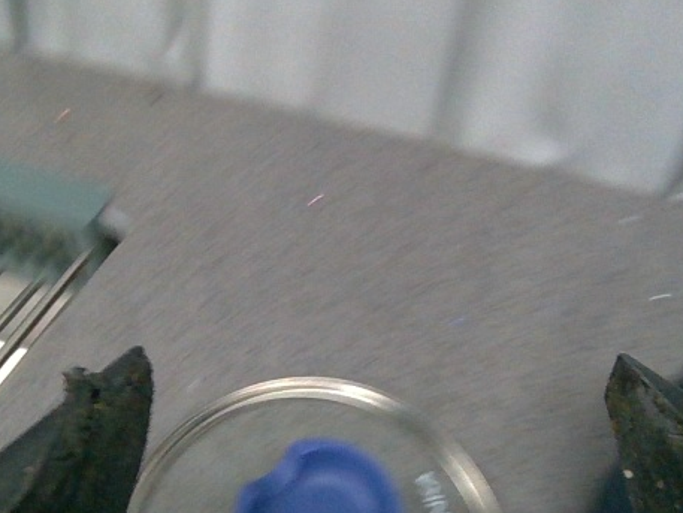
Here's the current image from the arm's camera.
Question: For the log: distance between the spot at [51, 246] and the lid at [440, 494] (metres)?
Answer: 0.310

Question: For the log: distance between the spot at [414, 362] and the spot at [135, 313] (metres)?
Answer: 0.163

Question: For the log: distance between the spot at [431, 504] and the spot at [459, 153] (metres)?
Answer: 0.302

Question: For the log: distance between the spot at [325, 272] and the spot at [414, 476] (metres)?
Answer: 0.144

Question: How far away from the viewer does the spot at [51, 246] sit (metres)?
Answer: 0.414

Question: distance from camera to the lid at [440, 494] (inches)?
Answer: 10.8

